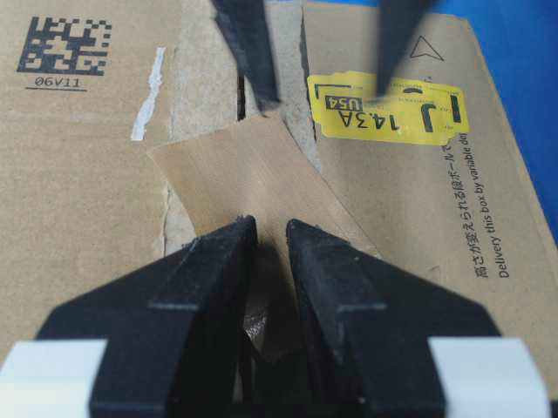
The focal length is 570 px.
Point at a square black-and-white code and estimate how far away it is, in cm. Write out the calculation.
Pixel: (65, 43)
Endpoints: (24, 43), (109, 47)
Size in the image = sqrt((109 - 24)^2 + (47 - 43)^2) = 85 px
Real size ≈ 3.1 cm
Distance from the camera = focal length * real size / size in the image = 570 * 3.1 / 85 = 20.8 cm
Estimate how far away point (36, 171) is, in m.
0.179
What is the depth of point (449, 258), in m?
0.178
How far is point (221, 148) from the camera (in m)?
0.189
